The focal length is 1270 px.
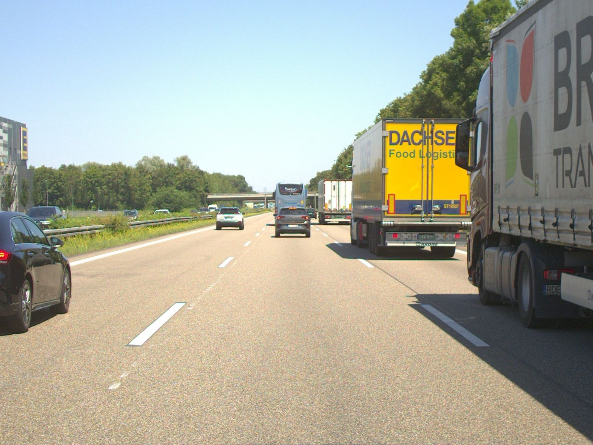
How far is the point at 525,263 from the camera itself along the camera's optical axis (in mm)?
16544

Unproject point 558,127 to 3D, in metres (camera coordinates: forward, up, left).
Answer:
(14.33, 1.07, -2.96)

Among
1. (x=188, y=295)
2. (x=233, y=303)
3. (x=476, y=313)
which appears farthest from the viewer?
(x=188, y=295)

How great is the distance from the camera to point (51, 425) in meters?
8.84

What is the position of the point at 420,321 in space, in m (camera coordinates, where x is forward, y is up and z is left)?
(16.74, -1.30, -1.63)

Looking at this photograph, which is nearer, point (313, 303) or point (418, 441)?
point (418, 441)

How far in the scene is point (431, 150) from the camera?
114 feet

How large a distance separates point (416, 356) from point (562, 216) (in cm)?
257

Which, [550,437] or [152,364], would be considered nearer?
[550,437]

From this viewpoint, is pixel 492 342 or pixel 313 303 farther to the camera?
pixel 313 303

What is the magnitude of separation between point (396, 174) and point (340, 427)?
26.0 meters

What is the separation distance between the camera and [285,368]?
11.9 meters

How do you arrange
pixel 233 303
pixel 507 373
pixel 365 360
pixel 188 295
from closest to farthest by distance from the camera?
pixel 507 373, pixel 365 360, pixel 233 303, pixel 188 295

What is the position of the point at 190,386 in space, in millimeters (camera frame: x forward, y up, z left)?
(10655, -1363, 886)

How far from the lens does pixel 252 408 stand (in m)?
9.61

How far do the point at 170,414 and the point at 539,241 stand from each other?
9.45 m

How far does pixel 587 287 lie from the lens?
1388 cm

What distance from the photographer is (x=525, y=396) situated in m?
10.2

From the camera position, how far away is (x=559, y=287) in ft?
48.5

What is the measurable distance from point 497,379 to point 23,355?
16.2 ft

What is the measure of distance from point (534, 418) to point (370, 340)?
527 cm

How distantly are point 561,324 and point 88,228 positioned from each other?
3629cm

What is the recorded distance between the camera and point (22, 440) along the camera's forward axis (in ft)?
27.4
